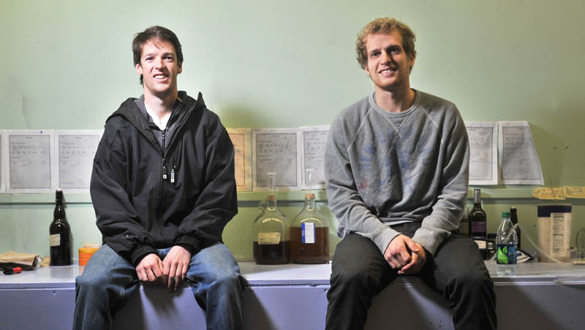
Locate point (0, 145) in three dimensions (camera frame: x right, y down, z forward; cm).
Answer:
(-125, -8, 227)

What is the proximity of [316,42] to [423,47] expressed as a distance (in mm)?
449

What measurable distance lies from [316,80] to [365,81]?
21cm

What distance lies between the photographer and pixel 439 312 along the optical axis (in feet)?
5.33

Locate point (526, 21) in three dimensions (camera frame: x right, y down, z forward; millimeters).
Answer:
(981, -602, 2230)

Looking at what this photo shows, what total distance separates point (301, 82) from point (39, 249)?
1.33 m

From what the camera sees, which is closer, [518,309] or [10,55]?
[518,309]

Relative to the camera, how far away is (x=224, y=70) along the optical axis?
225 centimetres

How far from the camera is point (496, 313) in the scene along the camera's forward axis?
163 cm

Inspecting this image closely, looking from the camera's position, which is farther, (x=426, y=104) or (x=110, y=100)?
(x=110, y=100)

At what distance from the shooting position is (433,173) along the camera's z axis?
1.81 meters

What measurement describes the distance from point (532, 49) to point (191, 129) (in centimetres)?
145

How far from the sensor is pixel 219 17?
224 centimetres

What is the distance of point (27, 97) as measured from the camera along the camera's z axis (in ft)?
7.45

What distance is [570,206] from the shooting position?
2.10 m

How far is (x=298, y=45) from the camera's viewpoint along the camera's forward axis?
88.2 inches

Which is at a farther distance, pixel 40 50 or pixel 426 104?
pixel 40 50

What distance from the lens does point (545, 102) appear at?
2236 millimetres

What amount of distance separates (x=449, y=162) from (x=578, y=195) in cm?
81

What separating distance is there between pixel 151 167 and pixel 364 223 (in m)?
0.75

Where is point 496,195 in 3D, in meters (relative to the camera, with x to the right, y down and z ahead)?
(0.85, 0.13, 2.21)
